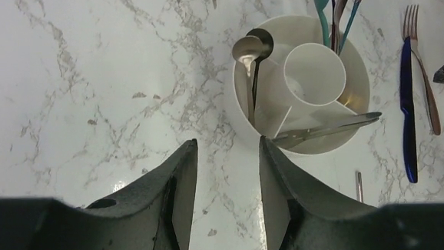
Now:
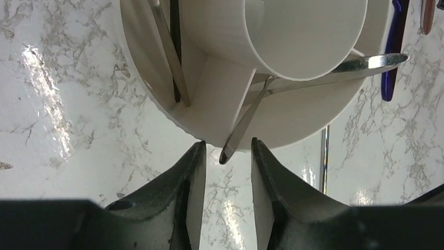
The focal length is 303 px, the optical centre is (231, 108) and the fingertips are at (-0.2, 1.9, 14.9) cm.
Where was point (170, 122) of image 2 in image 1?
[246, 165]
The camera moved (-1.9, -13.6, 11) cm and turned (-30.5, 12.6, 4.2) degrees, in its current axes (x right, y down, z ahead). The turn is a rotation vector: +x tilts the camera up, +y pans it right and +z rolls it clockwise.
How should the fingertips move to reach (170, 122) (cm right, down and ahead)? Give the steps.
Match in image 1: (246, 165)
Lens distortion: small
With the camera's turn undone = (246, 165) rotated by (30.5, -12.6, -4.2) degrees = (174, -1)
Shift in y = -1 - 122 = -123 px
Pixels from centre = -1 - 108 = -109 px
Depth = (focal length × move down - pixels from centre × move ahead) / shift = (303 × (-13.6) - (-109) × 11) / (-123) = (-4120.8 - (-1199)) / (-123) = -2921.8 / (-123) = 23.8 cm
Right of the camera = (x - centre x) × depth / focal length = (170 - 231) × 23.8 / 303 = -4.8 cm
Down from the camera = (y - centre y) × depth / focal length = (122 - 108) × 23.8 / 303 = 1.1 cm
Offset = (right, down, depth) - fingertips = (-4.8, 1.1, 23.8) - (-0.2, 1.9, 14.9) = (-4.6, -0.8, 8.9) cm
Would closing now pinch that exact spot? no
